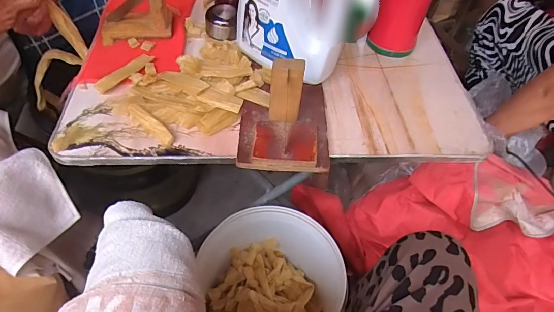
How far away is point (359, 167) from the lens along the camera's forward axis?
99.5 cm

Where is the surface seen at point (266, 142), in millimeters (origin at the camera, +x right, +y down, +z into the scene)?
(-14, -18, 477)

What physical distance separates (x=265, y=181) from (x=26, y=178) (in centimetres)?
38.7

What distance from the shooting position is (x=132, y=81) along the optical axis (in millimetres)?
561

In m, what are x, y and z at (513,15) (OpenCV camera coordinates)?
(0.560, -0.332, 0.891)

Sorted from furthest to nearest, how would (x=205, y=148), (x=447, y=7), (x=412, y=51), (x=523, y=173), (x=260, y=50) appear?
1. (x=447, y=7)
2. (x=523, y=173)
3. (x=412, y=51)
4. (x=260, y=50)
5. (x=205, y=148)

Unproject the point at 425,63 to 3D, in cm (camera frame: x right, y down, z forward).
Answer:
(25.1, -15.7, 63.9)

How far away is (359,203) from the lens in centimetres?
92.9

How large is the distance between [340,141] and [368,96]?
11.2 centimetres

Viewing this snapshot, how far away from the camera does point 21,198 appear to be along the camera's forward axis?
535 millimetres

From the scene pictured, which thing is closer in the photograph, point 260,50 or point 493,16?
point 260,50

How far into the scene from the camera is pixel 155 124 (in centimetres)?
51.1

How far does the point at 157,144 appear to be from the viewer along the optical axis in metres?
0.504

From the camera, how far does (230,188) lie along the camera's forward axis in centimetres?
104.2

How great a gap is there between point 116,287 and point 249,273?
40.7 cm

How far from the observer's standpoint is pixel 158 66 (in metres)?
0.592

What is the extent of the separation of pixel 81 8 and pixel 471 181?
0.939 m

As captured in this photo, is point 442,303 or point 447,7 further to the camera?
point 447,7

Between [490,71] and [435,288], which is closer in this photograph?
[435,288]

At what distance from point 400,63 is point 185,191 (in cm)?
61.2

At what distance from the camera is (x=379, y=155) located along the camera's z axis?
512 mm

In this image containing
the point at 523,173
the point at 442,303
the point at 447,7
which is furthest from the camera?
the point at 447,7

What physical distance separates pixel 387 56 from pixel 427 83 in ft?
0.284
